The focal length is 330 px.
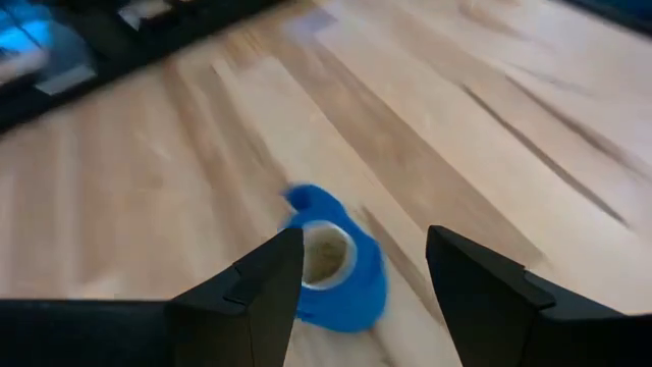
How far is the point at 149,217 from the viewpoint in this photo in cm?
23.9

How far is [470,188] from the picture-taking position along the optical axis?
0.202 m

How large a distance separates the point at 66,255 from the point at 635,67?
42.5cm

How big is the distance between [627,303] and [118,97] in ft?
1.389

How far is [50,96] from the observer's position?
328mm

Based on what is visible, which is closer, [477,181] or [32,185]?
[477,181]

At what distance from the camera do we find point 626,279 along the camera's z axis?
0.540 feet

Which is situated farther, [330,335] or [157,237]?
[157,237]

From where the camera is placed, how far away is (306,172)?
0.233 metres

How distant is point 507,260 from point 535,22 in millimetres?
277

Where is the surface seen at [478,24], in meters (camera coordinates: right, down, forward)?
(0.129, -0.140, 0.283)

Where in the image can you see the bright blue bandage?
(341, 280)

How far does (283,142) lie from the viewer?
0.253 m

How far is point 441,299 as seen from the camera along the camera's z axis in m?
0.094

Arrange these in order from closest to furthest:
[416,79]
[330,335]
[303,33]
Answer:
[330,335] < [416,79] < [303,33]

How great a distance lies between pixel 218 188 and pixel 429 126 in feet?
0.519

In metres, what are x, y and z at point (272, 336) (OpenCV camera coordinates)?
(-0.012, 0.033, 0.071)

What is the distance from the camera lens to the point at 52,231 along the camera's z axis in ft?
0.816
